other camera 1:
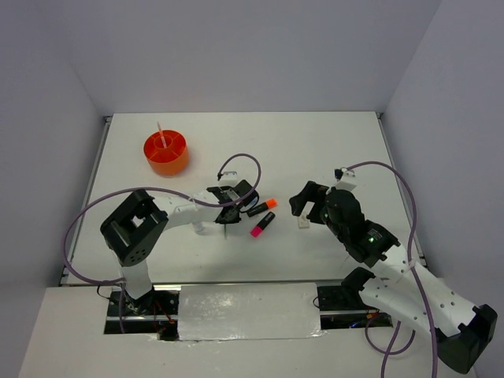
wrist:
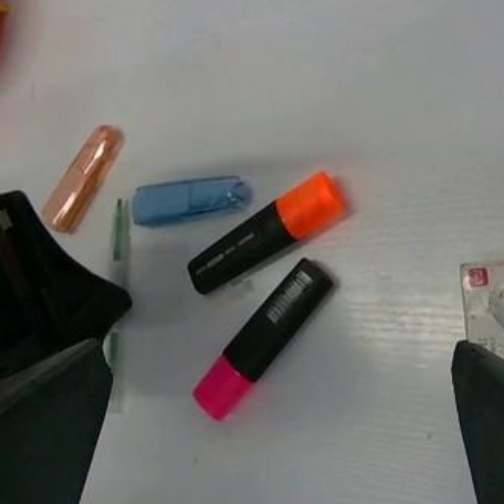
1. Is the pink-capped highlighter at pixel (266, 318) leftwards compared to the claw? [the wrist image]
Yes
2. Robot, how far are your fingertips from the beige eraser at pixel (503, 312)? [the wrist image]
Estimated at 15.7 centimetres.
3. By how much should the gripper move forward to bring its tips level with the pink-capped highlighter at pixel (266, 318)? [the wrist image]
11.7 centimetres.
